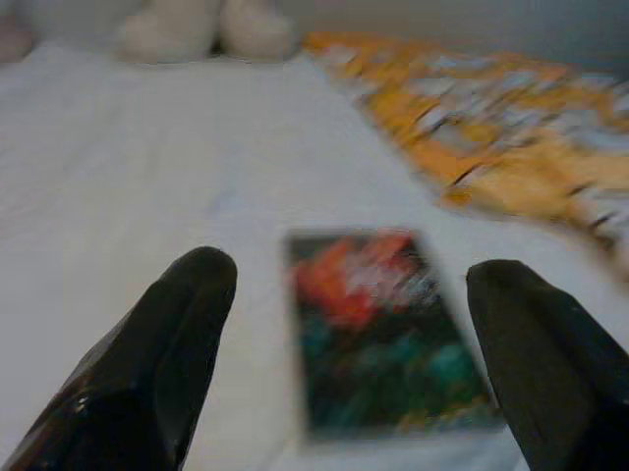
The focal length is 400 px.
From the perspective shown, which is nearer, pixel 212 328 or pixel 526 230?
pixel 212 328

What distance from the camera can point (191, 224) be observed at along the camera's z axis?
17.18 inches

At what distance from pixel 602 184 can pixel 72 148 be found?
0.692 m

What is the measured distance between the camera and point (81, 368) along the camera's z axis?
0.061 meters

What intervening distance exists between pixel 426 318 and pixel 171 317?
300 millimetres

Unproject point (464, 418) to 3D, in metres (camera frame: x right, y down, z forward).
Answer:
(0.101, 0.127, 0.277)

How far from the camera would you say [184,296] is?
0.074 meters

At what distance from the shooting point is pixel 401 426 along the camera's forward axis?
26.9 centimetres

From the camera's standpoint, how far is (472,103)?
0.822 m

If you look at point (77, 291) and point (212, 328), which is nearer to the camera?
point (212, 328)

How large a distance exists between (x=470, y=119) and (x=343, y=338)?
1.881 ft

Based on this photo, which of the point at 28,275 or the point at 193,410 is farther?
the point at 28,275

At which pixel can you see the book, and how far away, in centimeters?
[378, 330], 32.6 centimeters

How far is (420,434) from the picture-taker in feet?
0.880

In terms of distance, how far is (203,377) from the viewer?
80 mm

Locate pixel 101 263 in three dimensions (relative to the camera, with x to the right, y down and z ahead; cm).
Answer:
(-20.4, 2.6, 37.3)

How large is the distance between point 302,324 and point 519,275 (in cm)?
25.7

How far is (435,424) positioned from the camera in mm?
273
